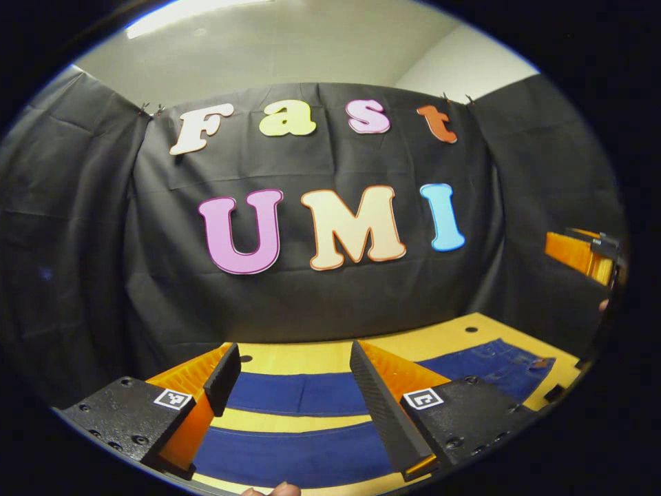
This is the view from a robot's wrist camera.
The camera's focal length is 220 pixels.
Let me know the depth of the jeans seen at (299, 393). Don't use digits. Eighteen inches
I'm trying to tell which is farther from the camera, the point at (268, 341) or the wooden counter seen at (299, 359). The point at (268, 341)
For my depth test, please say which of the point at (213, 370) and the point at (360, 227) is the farther object. The point at (360, 227)
Could you estimate how far the point at (195, 258) is from the camera? Don't use digits. Twenty-seven inches
